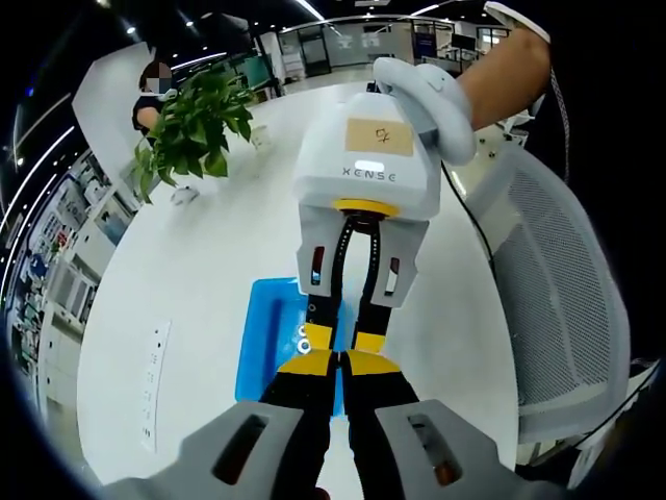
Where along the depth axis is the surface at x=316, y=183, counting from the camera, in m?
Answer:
0.081m
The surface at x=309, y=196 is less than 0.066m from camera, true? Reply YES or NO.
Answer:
NO
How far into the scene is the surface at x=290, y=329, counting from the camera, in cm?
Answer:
28.6cm
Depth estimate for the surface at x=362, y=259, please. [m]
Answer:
0.340m
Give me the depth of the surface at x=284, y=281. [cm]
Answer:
27.9cm
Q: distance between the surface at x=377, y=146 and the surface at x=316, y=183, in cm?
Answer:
2.7cm
